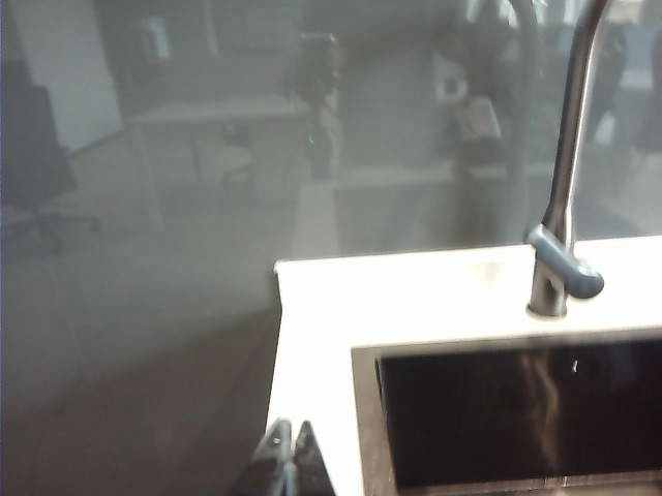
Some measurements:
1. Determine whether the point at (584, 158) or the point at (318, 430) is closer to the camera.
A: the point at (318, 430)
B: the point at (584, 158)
A: the point at (318, 430)
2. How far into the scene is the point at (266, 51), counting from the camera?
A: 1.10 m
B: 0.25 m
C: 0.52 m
C: 0.52 m
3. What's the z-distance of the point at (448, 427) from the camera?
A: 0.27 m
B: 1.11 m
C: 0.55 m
C: 0.55 m
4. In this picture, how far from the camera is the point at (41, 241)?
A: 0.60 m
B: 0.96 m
A: 0.60 m
